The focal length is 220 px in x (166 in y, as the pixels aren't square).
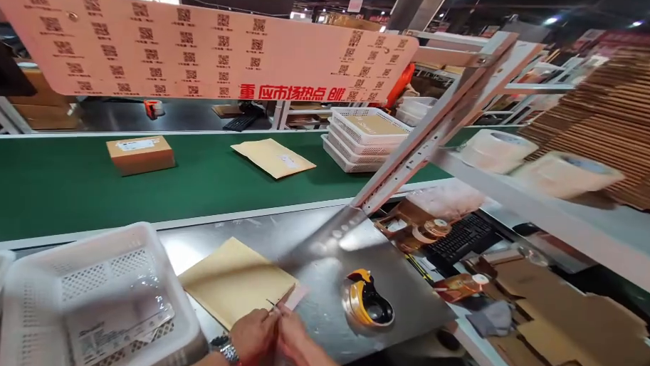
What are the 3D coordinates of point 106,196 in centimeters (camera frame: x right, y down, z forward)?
(-119.1, 10.6, 99.4)

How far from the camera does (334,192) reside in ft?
3.73

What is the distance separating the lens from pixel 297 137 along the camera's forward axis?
1.52 meters

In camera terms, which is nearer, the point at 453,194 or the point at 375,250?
the point at 375,250

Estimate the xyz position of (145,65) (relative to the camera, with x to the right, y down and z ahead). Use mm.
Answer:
(-254, -225, 264)

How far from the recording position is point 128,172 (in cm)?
82.8

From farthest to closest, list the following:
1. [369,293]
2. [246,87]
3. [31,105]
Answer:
[31,105]
[369,293]
[246,87]

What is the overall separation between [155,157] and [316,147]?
3.124 feet

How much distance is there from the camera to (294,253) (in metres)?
0.84

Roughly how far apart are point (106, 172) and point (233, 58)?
1244 mm

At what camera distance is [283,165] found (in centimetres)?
115.9

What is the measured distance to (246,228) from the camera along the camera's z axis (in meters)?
0.85

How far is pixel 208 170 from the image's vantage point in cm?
108.2

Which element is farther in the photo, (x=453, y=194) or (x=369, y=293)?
(x=453, y=194)

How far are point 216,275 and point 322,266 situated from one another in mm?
379

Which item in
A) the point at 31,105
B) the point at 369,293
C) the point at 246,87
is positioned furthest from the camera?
the point at 31,105

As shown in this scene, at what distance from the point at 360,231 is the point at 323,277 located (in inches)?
12.03

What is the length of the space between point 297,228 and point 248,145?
26.42 inches

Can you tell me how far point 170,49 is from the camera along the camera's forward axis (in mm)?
263

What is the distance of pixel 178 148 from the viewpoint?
114.6 cm

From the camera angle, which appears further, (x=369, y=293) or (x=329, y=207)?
(x=329, y=207)

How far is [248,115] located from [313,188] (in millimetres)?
1062

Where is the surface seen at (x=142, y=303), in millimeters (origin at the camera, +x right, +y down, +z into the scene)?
(-471, 422, 503)
